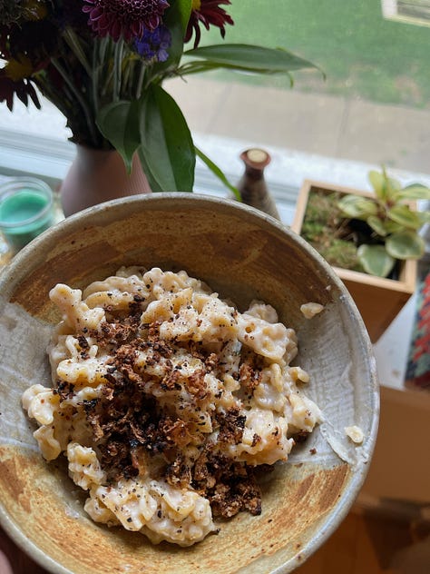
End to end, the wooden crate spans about 181 millimeters.
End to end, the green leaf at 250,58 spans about 135 millimeters.
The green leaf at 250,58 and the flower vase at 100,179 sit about 196 millimeters from each other.
